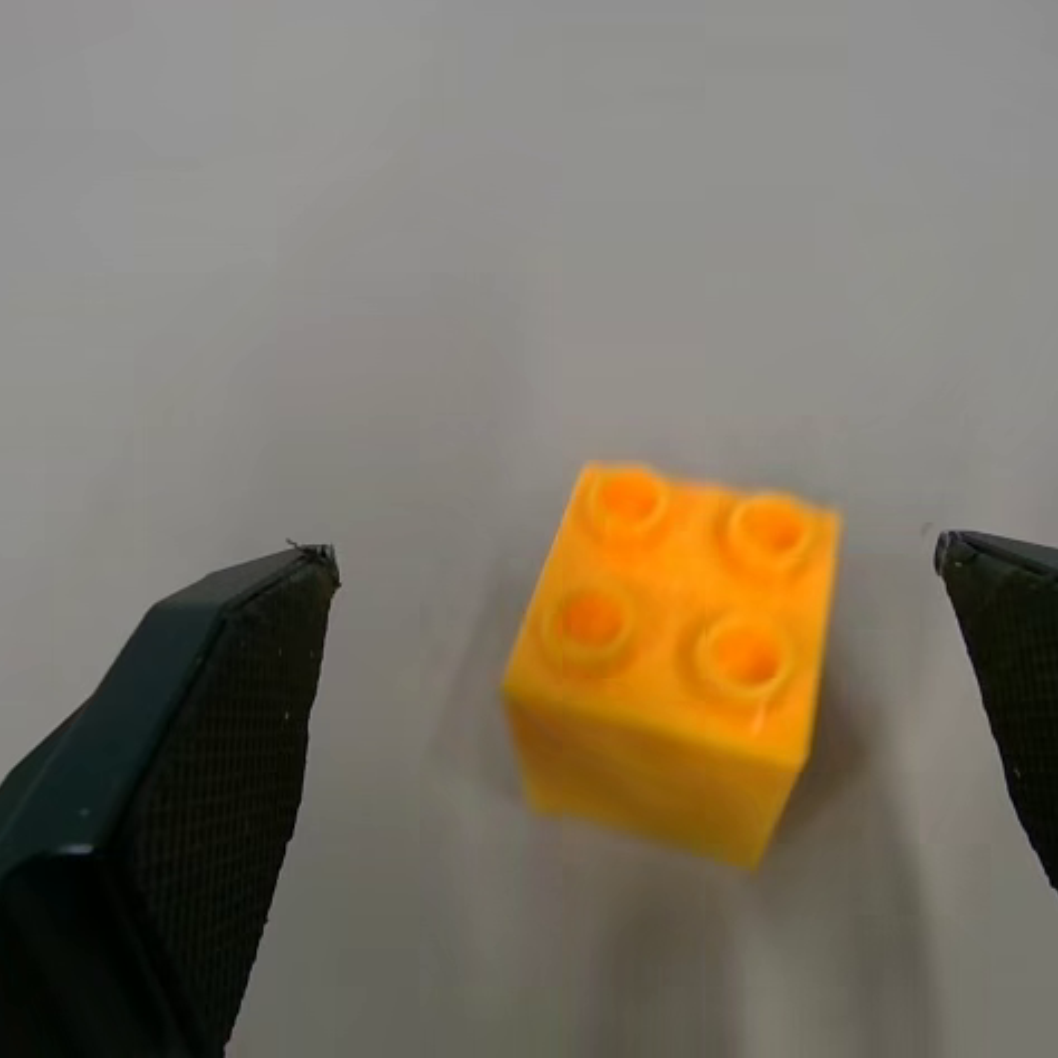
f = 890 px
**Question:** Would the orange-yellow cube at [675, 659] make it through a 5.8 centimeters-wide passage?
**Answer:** Yes

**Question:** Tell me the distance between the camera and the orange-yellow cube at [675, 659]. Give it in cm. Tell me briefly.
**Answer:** 10.3 centimeters or so.

